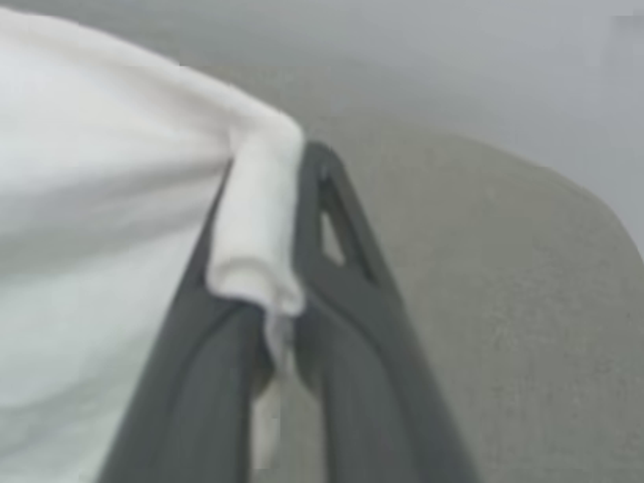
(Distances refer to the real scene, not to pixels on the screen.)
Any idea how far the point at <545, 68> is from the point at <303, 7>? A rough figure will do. 8 in
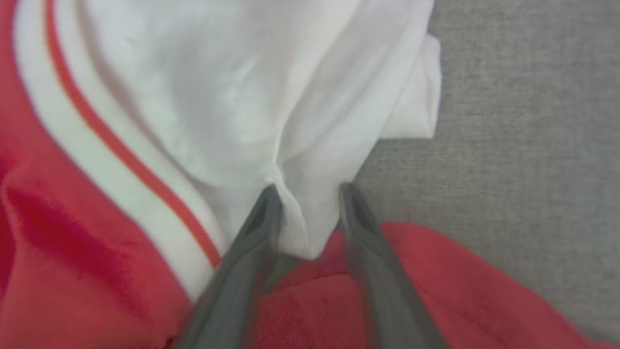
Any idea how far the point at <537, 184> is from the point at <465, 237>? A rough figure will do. 1 in
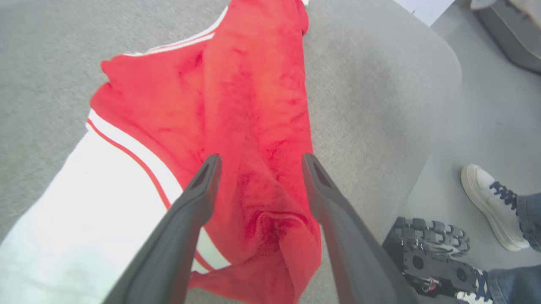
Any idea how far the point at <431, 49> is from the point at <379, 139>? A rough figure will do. 8 in
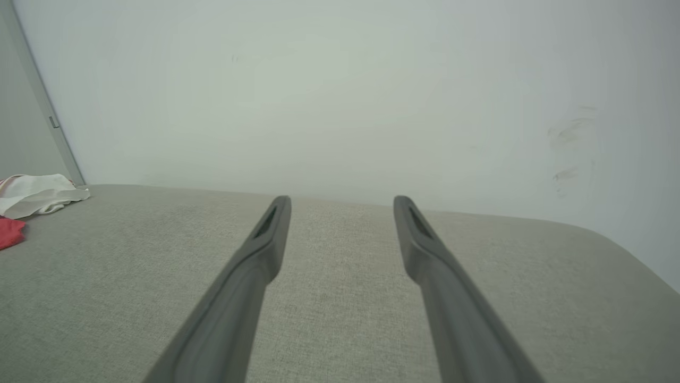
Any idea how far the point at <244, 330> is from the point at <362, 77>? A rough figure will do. 22 in
